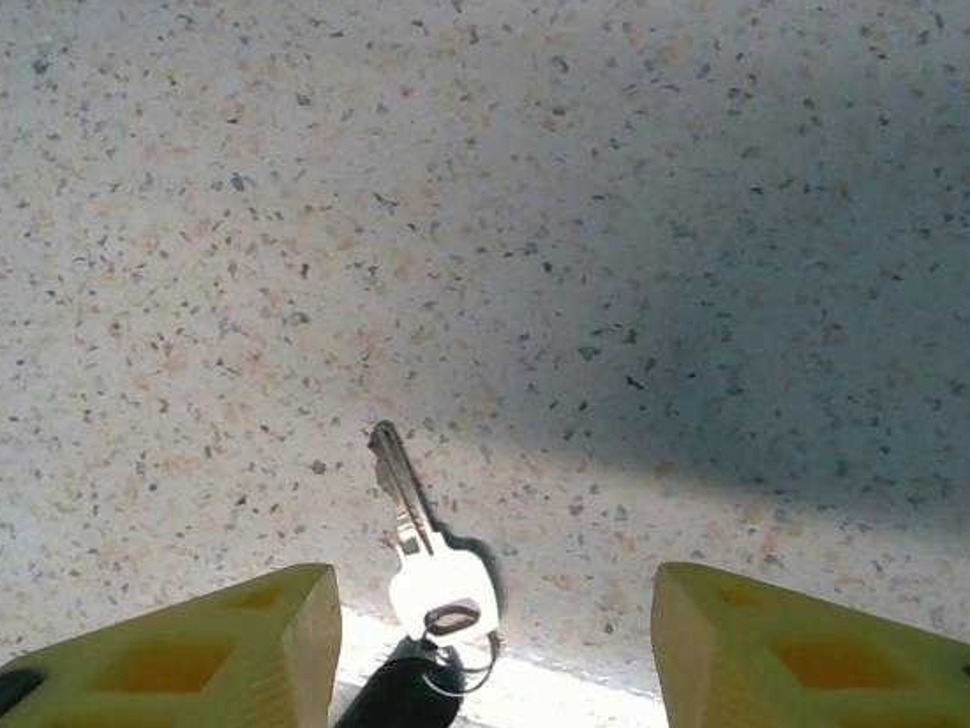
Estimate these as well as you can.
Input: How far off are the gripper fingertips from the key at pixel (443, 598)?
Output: Something like 7.1 cm.
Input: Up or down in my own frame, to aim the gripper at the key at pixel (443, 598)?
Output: Move down.
